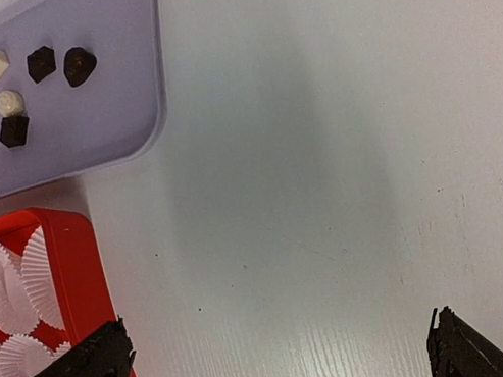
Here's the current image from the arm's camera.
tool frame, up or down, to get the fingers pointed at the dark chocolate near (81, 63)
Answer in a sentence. In the gripper's own frame, the vertical direction toward the dark chocolate near (81, 63) is up.
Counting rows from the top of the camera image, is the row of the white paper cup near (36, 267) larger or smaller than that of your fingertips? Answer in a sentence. The row number is smaller for the white paper cup near (36, 267).
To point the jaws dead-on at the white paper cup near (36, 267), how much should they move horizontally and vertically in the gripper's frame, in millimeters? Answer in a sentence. Move 196 mm to the left and 86 mm down.
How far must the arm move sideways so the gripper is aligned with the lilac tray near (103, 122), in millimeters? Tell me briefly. Should be 143 mm to the left.
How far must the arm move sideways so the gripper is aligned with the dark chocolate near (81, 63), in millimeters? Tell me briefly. Should be 170 mm to the left.
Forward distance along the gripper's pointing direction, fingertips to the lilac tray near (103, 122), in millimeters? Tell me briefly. Roughly 192 mm ahead of the tips.
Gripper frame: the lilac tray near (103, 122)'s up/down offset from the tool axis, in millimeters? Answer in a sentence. Move 4 mm up.
